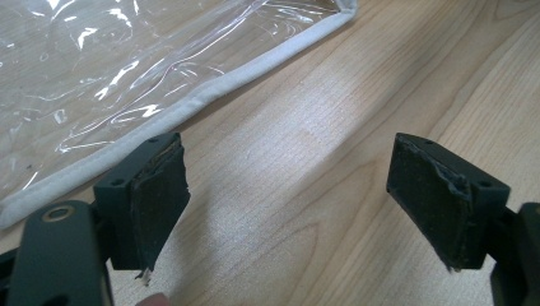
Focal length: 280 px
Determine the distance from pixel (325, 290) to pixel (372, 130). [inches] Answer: About 2.9 inches
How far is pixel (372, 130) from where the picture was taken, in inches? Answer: About 5.2 inches
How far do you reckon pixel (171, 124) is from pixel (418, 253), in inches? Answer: About 4.6 inches
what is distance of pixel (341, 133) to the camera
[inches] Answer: About 5.2 inches
